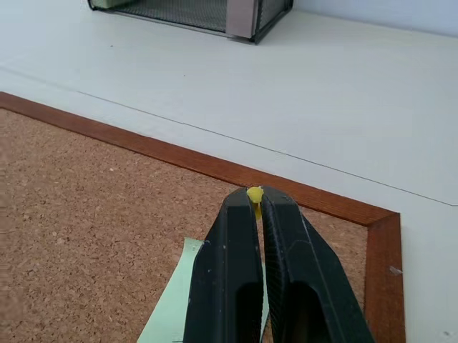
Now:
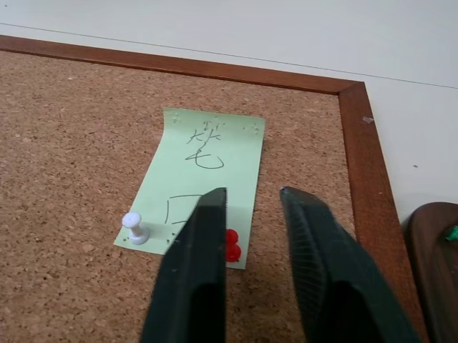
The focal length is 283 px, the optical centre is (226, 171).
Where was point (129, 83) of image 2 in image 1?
[162, 182]
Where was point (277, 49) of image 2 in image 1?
[316, 146]
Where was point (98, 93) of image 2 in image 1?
[132, 192]
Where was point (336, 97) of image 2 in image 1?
[366, 229]
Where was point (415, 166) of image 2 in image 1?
[446, 332]
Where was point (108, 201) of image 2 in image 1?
[115, 333]
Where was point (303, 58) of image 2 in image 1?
[342, 162]
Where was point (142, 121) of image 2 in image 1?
[165, 233]
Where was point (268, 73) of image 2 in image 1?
[298, 188]
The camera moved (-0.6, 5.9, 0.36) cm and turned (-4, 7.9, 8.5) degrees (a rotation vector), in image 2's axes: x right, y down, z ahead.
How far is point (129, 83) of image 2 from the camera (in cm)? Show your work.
In image 1: (162, 182)
Lens distortion: small
Without the rotation = (162, 182) rotated by (4, -7.9, -8.5) degrees = (121, 175)
Parallax in y = 175 − 83 = 92 px
Pixels from centre = 175 − 171 = 4 px
Depth = (focal length × move down − pixels from centre × move ahead) ÷ parallax = (283 × 5.9 − 4 × 0.36) ÷ 92 = (1669.7 − 1.44) ÷ 92 = 1668.26 ÷ 92 = 18.1 cm
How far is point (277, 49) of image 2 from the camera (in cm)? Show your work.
In image 1: (316, 146)
Lens distortion: small
Without the rotation = (316, 146) rotated by (4, -7.9, -8.5) degrees = (269, 117)
Parallax in y = 117 − 49 = 68 px
Pixels from centre = 117 − 171 = -54 px
Depth = (focal length × move down − pixels from centre × move ahead) ÷ parallax = (283 × 5.9 − (-54) × 0.36) ÷ 68 = (1669.7 − (-19.44)) ÷ 68 = 1689.14 ÷ 68 = 24.8 cm
